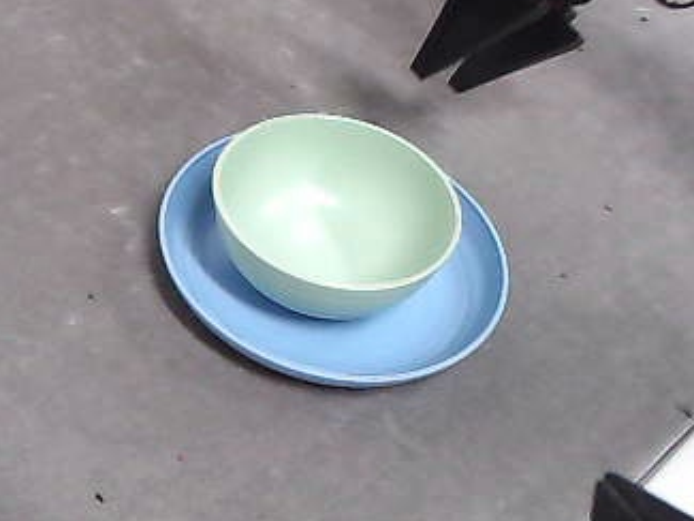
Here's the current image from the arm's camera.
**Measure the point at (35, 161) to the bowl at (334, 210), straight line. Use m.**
My estimate is 0.184 m.

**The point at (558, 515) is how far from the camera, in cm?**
About 48.6 cm from the camera.

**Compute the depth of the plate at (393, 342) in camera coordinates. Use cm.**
Roughly 52.8 cm.

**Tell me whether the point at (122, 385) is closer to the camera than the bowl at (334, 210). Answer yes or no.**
Yes

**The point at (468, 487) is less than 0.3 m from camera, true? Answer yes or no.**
No

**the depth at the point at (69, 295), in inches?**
I'd estimate 20.0 in.

